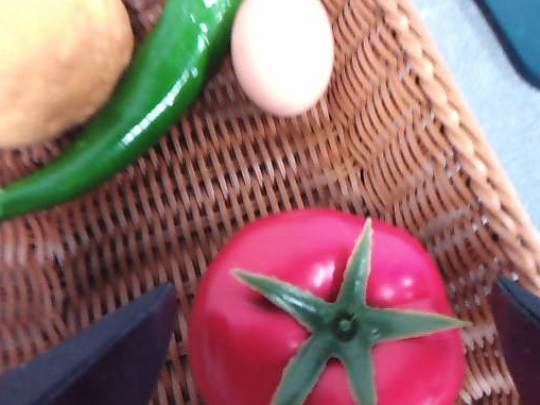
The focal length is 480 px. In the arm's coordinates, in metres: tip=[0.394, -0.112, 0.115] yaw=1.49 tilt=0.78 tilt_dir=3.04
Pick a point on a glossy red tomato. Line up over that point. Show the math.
Glossy red tomato: pixel (328, 330)
Where the gripper would land: (339, 297)
Gap right in the image: about -0.003 m
Gap up in the image: about -0.008 m
Image right, in the arm's axes = (cos(yaw), sin(yaw)) = (cos(1.49), sin(1.49)) = (0.081, 0.997)
Image up, in the arm's axes = (-sin(yaw), cos(yaw)) = (-0.997, 0.081)
Move = gap right * image right + gap up * image up = -0.003 * (0.081, 0.997) + (-0.008) * (-0.997, 0.081) = (0.008, -0.004) m
Target = tip + move = (0.394, -0.112) + (0.008, -0.004) = (0.402, -0.116) m
Distance to move = sqrt(0.008^2 + (-0.004)^2) = 0.009 m
Lined up before moving (within 0.02 m)? 0.009 < 0.02, so yes
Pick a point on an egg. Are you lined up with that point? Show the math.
Egg: pixel (282, 46)
Where the gripper would land: (339, 297)
Gap right in the image: about -0.022 m
Gap up in the image: about 0.106 m
Image right, in the arm's axes = (cos(yaw), sin(yaw)) = (cos(1.49), sin(1.49)) = (0.081, 0.997)
Image up, in the arm's axes = (-sin(yaw), cos(yaw)) = (-0.997, 0.081)
Move = gap right * image right + gap up * image up = -0.022 * (0.081, 0.997) + 0.106 * (-0.997, 0.081) = (-0.107, -0.013) m
Target = tip + move = (0.394, -0.112) + (-0.107, -0.013) = (0.287, -0.125) m
Distance to move = sqrt((-0.107)^2 + (-0.013)^2) = 0.108 m
Lined up (within 0.02 m)? 0.108 >= 0.02, so no
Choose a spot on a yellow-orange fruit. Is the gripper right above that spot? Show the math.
Yellow-orange fruit: pixel (51, 44)
Where the gripper would land: (339, 297)
Gap right in the image: about -0.098 m
Gap up in the image: about 0.086 m
Image right, in the arm's axes = (cos(yaw), sin(yaw)) = (cos(1.49), sin(1.49)) = (0.081, 0.997)
Image up, in the arm's axes = (-sin(yaw), cos(yaw)) = (-0.997, 0.081)
Move = gap right * image right + gap up * image up = -0.098 * (0.081, 0.997) + 0.086 * (-0.997, 0.081) = (-0.094, -0.091) m
Target = tip + move = (0.394, -0.112) + (-0.094, -0.091) = (0.300, -0.203) m
Distance to move = sqrt((-0.094)^2 + (-0.091)^2) = 0.131 m
Lined up (within 0.02 m)? 0.131 >= 0.02, so no
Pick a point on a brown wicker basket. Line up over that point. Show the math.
Brown wicker basket: pixel (414, 134)
Where the gripper would land: (339, 297)
Gap right in the image: about 0.030 m
Gap up in the image: about 0.068 m
Image right, in the arm's axes = (cos(yaw), sin(yaw)) = (cos(1.49), sin(1.49)) = (0.081, 0.997)
Image up, in the arm's axes = (-sin(yaw), cos(yaw)) = (-0.997, 0.081)
Move = gap right * image right + gap up * image up = 0.030 * (0.081, 0.997) + 0.068 * (-0.997, 0.081) = (-0.065, 0.035) m
Target = tip + move = (0.394, -0.112) + (-0.065, 0.035) = (0.329, -0.077) m
Distance to move = sqrt((-0.065)^2 + 0.035^2) = 0.074 m
Lined up before moving (within 0.02 m)? 0.074 >= 0.02, so no
